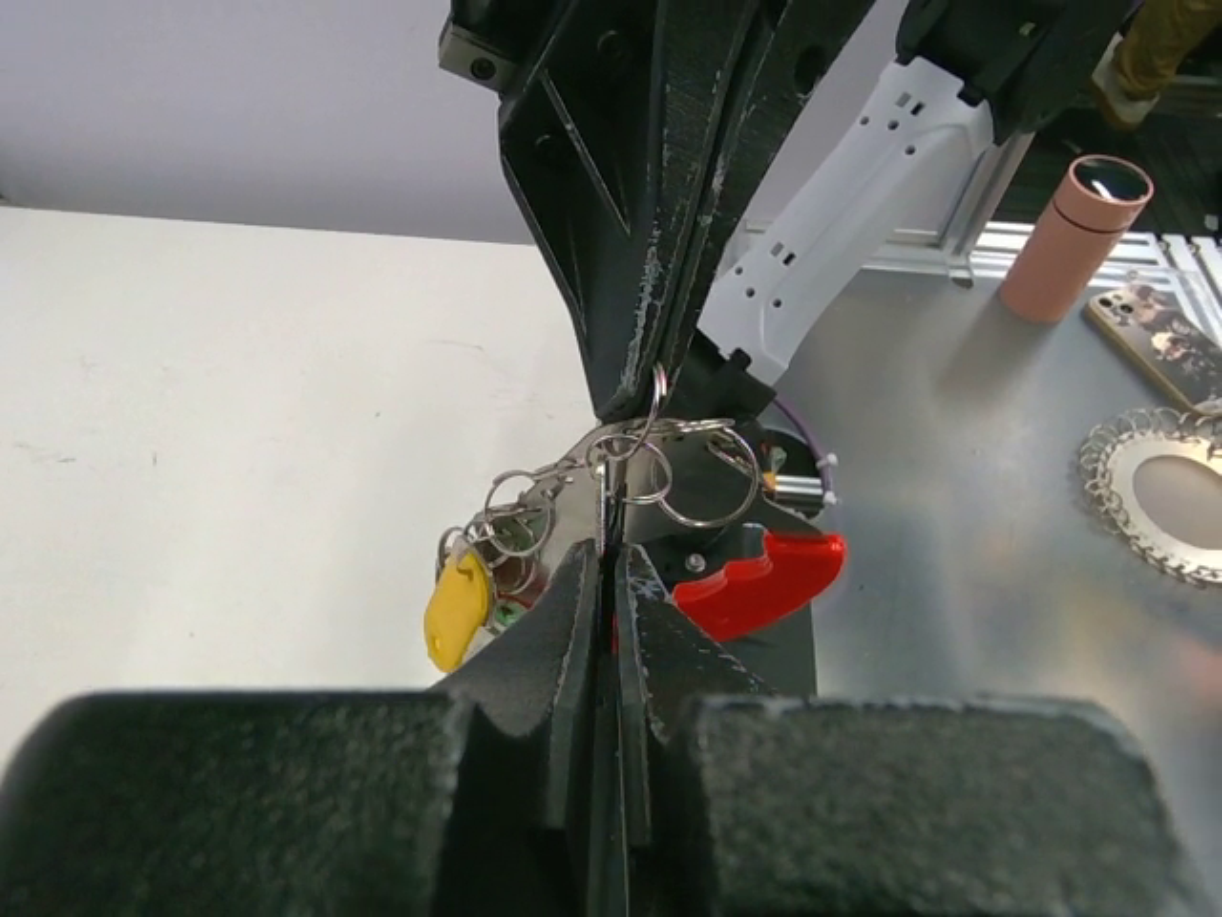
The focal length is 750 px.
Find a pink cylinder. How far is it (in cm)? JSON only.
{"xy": [1100, 195], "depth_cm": 58.4}
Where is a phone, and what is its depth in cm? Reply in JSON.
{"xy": [1142, 319], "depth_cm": 67.5}
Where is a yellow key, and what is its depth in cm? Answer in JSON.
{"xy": [461, 602], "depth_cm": 19.1}
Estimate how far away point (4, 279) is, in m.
0.673
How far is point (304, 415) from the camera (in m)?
0.605
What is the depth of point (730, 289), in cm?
46.0
